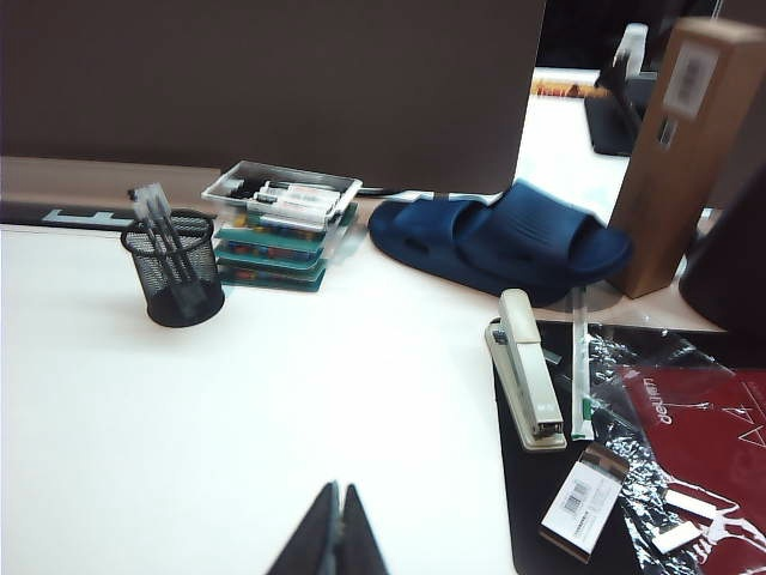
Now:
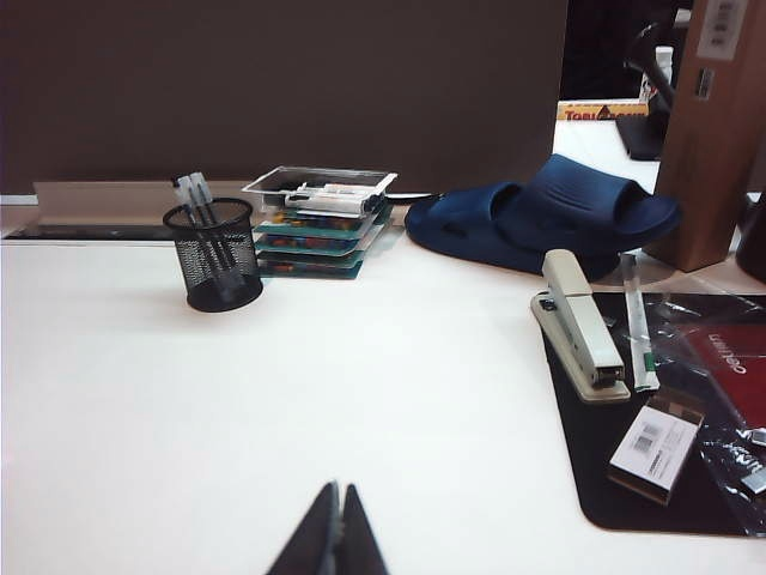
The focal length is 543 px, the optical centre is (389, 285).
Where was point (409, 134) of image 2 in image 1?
[377, 133]
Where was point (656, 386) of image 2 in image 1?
[590, 436]
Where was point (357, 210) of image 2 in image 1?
[321, 221]
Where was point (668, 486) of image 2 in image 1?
[590, 549]
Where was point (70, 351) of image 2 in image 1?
[29, 369]
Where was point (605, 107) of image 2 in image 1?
[575, 86]
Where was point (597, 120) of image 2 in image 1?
[567, 98]
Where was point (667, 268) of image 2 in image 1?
[614, 294]
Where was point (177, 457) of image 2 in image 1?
[143, 499]
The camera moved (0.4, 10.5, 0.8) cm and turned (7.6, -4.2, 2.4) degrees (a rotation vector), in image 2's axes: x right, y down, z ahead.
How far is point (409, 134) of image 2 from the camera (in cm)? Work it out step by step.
In image 1: (377, 133)
Lens distortion: small
With the camera's turn undone = (377, 133) rotated by (-7.6, 4.2, -2.4) degrees = (412, 208)
Shift in y = 208 - 134 = 74 px
Pixels from centre = 208 - 285 = -77 px
Depth = (focal length * move down - pixels from centre * move ahead) / shift = (543 * 10.5 - (-77) * 0.8) / 74 = (5701.5 - (-61.6)) / 74 = 5763.1 / 74 = 77.9 cm
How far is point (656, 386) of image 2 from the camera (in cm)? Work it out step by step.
In image 1: (590, 436)
Lens distortion: small
With the camera's turn undone = (590, 436) rotated by (-7.6, 4.2, -2.4) degrees = (656, 513)
Shift in y = 513 - 386 = 127 px
Pixels from centre = 513 - 285 = 228 px
Depth = (focal length * move down - pixels from centre * move ahead) / shift = (543 * 10.5 - 228 * 0.8) / 127 = (5701.5 - 182.4) / 127 = 5519.1 / 127 = 43.5 cm
